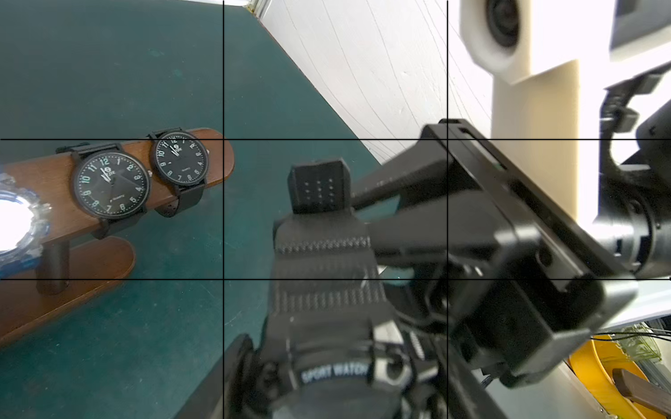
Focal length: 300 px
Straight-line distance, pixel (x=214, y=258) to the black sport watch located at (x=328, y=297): 12.4 inches.
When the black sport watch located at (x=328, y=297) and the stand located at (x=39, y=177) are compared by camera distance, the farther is the stand.
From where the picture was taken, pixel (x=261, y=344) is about 3.0 inches away.
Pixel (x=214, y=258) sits 14.2 inches from the camera.
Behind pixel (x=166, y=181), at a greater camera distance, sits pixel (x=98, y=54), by 7.4 inches.
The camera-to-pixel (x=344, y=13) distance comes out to 24.8 inches.
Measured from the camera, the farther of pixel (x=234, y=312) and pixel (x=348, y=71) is pixel (x=348, y=71).
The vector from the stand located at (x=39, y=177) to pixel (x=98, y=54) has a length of 13.2 inches.
